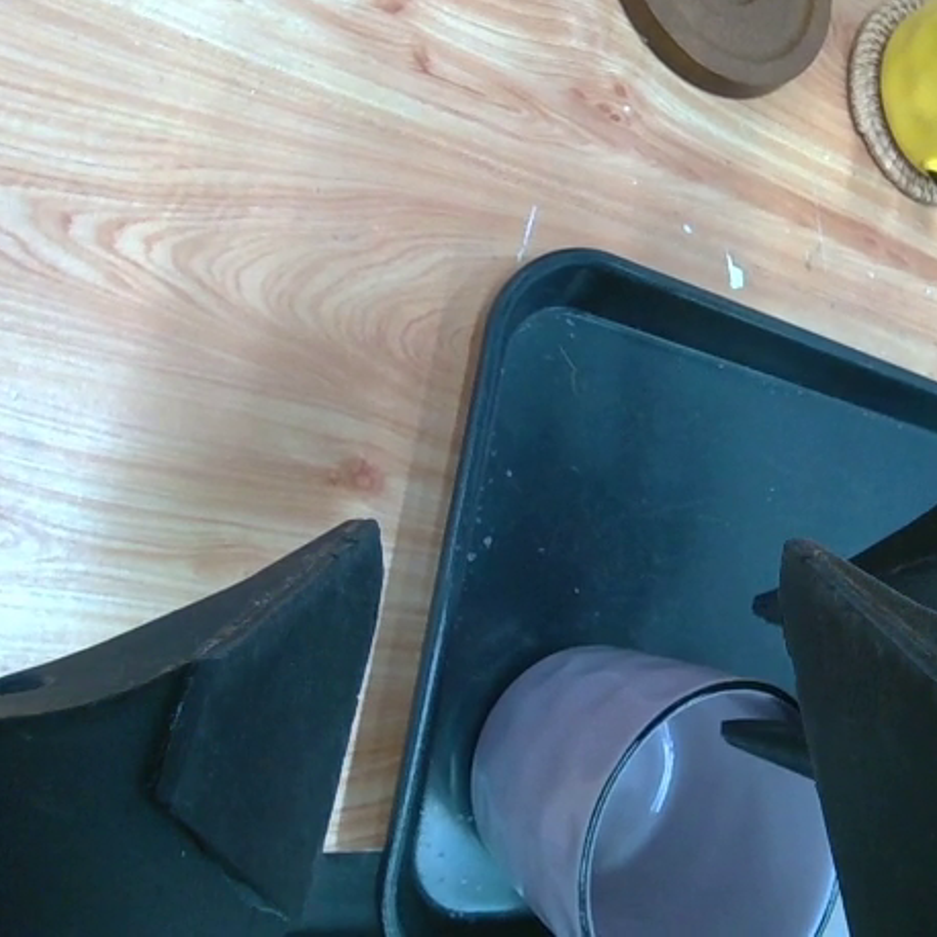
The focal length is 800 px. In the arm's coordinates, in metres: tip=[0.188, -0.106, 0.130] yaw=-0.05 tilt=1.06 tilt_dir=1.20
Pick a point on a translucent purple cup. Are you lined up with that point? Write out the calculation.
Translucent purple cup: at (625, 819)
Spot straight below the gripper: (395, 543)
Offset right in the picture ≈ 0.086 m
Offset up in the picture ≈ -0.097 m
Picture right, in the arm's axes = (cos(yaw), sin(yaw)) = (cos(-0.05), sin(-0.05)) = (0.999, -0.050)
Picture up, in the arm's axes = (-sin(yaw), cos(yaw)) = (0.050, 0.999)
Move = offset right × picture right + offset up × picture up = 0.086 × (0.999, -0.050) + (-0.097) × (0.050, 0.999) = (0.081, -0.101) m
Target = tip + move = (0.188, -0.106) + (0.081, -0.101) = (0.269, -0.207) m
Length of the move = √(0.081² + (-0.101)²) = 0.129 m
Lined up (within 0.02 m)? 0.129 ≥ 0.02, so no
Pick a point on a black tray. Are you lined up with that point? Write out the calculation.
Black tray: at (661, 434)
Spot straight below the gripper: (395, 543)
Offset right in the picture ≈ 0.101 m
Offset up in the picture ≈ 0.043 m
Picture right, in the arm's axes = (cos(yaw), sin(yaw)) = (cos(-0.05), sin(-0.05)) = (0.999, -0.050)
Picture up, in the arm's axes = (-sin(yaw), cos(yaw)) = (0.050, 0.999)
Move = offset right × picture right + offset up × picture up = 0.101 × (0.999, -0.050) + 0.043 × (0.050, 0.999) = (0.103, 0.038) m
Target = tip + move = (0.188, -0.106) + (0.103, 0.038) = (0.291, -0.068) m
Length of the move = √(0.103² + 0.038²) = 0.110 m
Lined up (within 0.02 m)? 0.110 ≥ 0.02, so no
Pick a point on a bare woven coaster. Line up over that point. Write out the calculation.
Bare woven coaster: at (911, 181)
Spot straight below the gripper: (395, 543)
Offset right in the picture ≈ 0.234 m
Offset up in the picture ≈ 0.173 m
Picture right, in the arm's axes = (cos(yaw), sin(yaw)) = (cos(-0.05), sin(-0.05)) = (0.999, -0.050)
Picture up, in the arm's axes = (-sin(yaw), cos(yaw)) = (0.050, 0.999)
Move = offset right × picture right + offset up × picture up = 0.234 × (0.999, -0.050) + 0.173 × (0.050, 0.999) = (0.242, 0.161) m
Target = tip + move = (0.188, -0.106) + (0.242, 0.161) = (0.430, 0.055) m
Length of the move = √(0.242² + 0.161²) = 0.291 m
Lined up before moving (within 0.02 m)? 0.291 ≥ 0.02, so no
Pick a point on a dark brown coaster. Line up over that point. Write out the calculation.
Dark brown coaster: at (735, 25)
Spot straight below the gripper: (395, 543)
Offset right in the picture ≈ 0.124 m
Offset up in the picture ≈ 0.210 m
Picture right, in the arm's axes = (cos(yaw), sin(yaw)) = (cos(-0.05), sin(-0.05)) = (0.999, -0.050)
Picture up, in the arm's axes = (-sin(yaw), cos(yaw)) = (0.050, 0.999)
Move = offset right × picture right + offset up × picture up = 0.124 × (0.999, -0.050) + 0.210 × (0.050, 0.999) = (0.134, 0.204) m
Target = tip + move = (0.188, -0.106) + (0.134, 0.204) = (0.322, 0.098) m
Length of the move = √(0.134² + 0.204²) = 0.244 m
Lined up before moving (within 0.02 m)? 0.244 ≥ 0.02, so no
